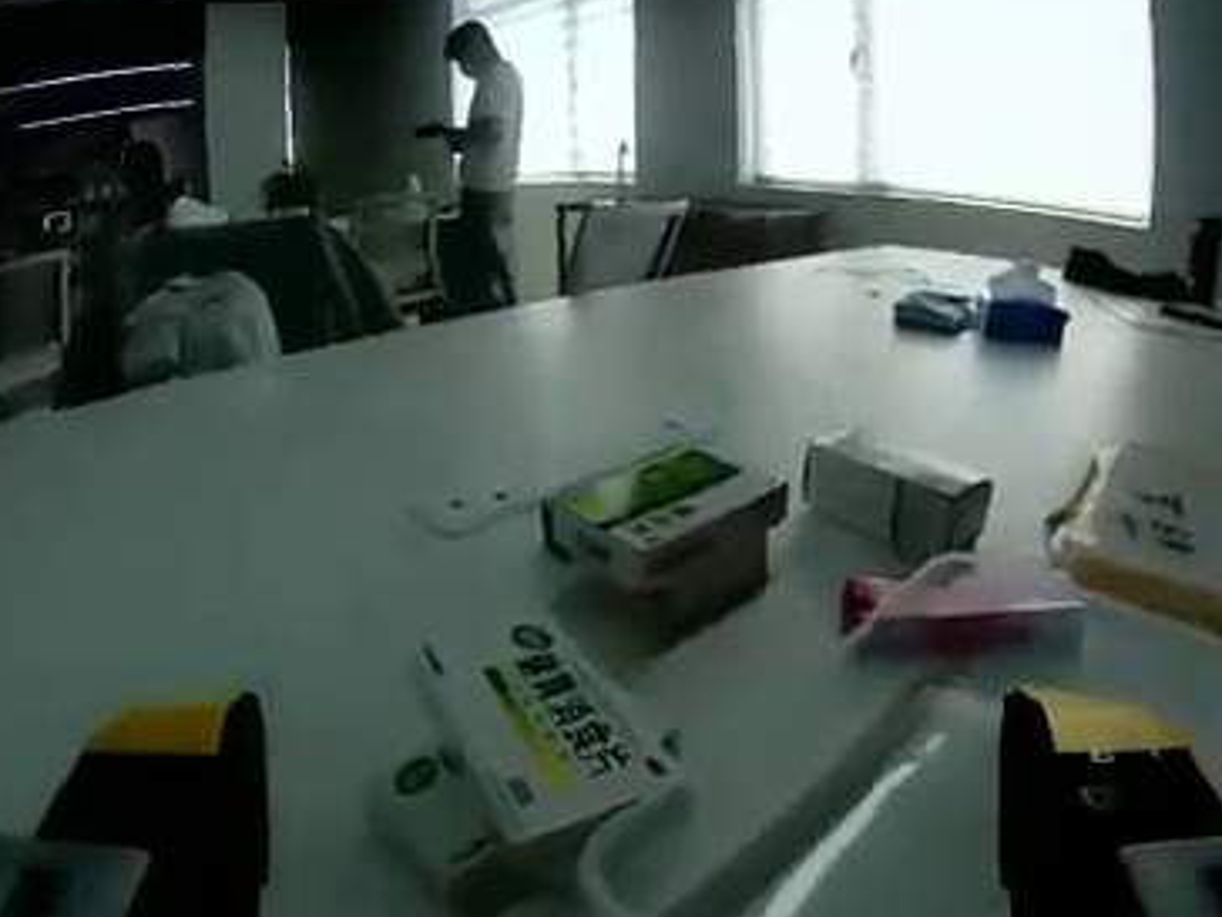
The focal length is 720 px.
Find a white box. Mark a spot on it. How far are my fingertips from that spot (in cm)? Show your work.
Where the fingertips would meet: pixel (632, 653), depth ~ 12.4 cm
White box: pixel (921, 508), depth ~ 42.6 cm
Forward = object depth - fingertip depth = 42.6 - 12.4 = 30.2 cm
Right of the fingertips ~ 17.8 cm
Down from the fingertips ~ 3.2 cm
Straight-line distance = sqrt(forward**2 + right**2 + down**2) = sqrt(30.2**2 + 17.8**2 + 3.2**2) = 35.2 cm
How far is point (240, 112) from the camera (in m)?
5.03
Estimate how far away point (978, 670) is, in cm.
32.3
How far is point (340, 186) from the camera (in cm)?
555.2
